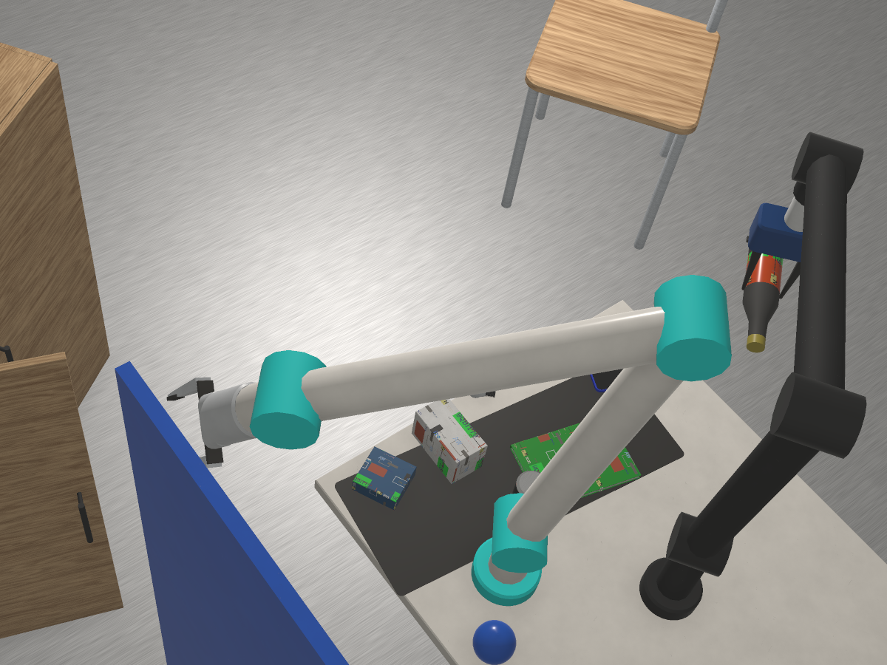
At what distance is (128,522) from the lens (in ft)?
8.538

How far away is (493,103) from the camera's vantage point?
3.535 meters

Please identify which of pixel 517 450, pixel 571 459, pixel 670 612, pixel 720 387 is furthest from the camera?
pixel 720 387

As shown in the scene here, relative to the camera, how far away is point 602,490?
2043 millimetres

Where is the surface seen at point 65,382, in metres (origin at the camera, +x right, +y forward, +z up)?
(-0.572, 1.808, -0.075)

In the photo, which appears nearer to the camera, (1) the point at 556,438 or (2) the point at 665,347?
(2) the point at 665,347

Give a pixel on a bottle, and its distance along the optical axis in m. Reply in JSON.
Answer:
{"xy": [761, 298], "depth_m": 2.012}

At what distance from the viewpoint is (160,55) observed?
3.484m

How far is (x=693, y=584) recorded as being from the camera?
6.110 ft

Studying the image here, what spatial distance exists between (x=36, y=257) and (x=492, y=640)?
45.62 inches

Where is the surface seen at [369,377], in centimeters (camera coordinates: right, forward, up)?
(-8.7, 142.0, -5.3)

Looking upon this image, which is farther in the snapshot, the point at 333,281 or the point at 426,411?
the point at 333,281

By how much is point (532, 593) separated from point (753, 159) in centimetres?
202.2

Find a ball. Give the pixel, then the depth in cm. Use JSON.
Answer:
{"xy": [494, 642], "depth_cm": 179.2}

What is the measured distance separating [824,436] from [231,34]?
2.702 metres

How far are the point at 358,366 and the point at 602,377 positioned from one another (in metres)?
0.840

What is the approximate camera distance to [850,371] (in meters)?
3.095

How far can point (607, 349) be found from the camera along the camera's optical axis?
1.367m

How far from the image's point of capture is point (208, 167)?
3.247 m
